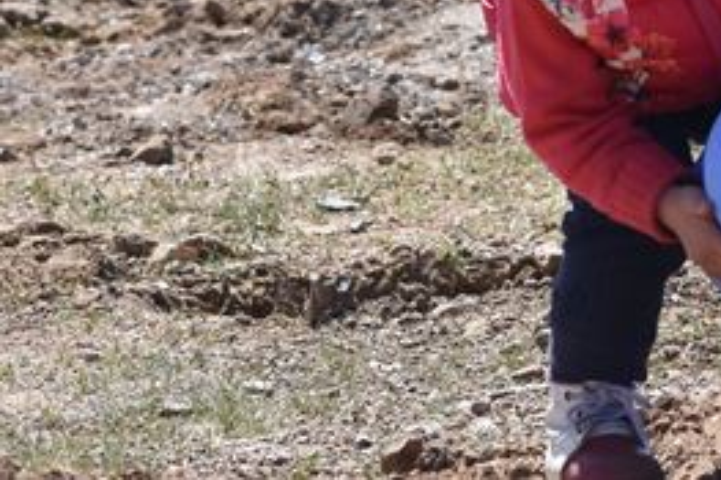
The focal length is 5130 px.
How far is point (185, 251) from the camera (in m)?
8.942
